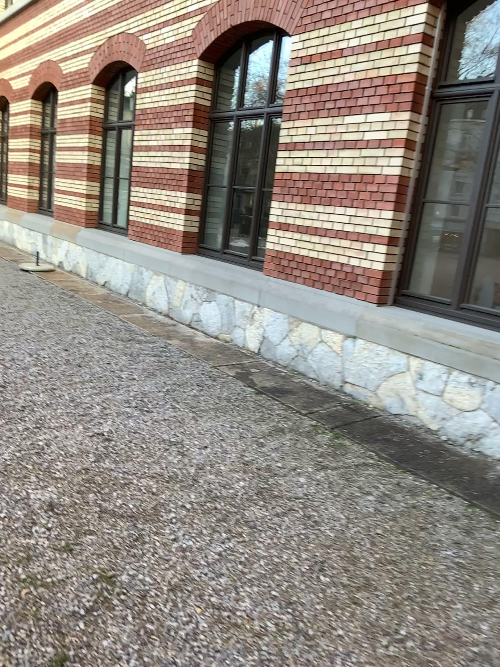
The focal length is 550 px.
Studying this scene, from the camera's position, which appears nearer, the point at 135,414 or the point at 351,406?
the point at 135,414

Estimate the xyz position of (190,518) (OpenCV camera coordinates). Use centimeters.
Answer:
(-29, 96, 276)

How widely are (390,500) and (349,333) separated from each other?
194cm

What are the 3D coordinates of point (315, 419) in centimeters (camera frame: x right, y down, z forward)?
(51, 71, 424)

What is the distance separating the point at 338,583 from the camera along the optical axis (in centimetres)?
241

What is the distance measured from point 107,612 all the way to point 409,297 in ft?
11.7

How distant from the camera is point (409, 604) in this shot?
2328 millimetres

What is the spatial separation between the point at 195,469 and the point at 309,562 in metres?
0.99

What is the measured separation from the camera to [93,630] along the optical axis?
200 cm

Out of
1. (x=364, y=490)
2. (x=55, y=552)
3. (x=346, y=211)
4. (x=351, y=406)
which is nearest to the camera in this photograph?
(x=55, y=552)

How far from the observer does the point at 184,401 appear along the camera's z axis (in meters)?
4.31

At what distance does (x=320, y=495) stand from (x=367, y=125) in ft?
10.2

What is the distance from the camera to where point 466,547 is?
2.76m

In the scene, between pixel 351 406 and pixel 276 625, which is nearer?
pixel 276 625

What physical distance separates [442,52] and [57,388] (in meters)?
4.00

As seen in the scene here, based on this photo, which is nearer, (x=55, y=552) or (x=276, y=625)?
(x=276, y=625)

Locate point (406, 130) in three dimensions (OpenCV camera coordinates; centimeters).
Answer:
(127, -158, 446)

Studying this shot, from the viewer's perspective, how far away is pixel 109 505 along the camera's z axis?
109 inches

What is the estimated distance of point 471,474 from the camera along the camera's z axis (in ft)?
11.6

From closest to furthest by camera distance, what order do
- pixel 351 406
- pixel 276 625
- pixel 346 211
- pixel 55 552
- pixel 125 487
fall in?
pixel 276 625 → pixel 55 552 → pixel 125 487 → pixel 351 406 → pixel 346 211

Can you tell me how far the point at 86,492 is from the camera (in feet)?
9.43

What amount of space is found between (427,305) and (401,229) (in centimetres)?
66

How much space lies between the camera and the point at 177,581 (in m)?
2.30
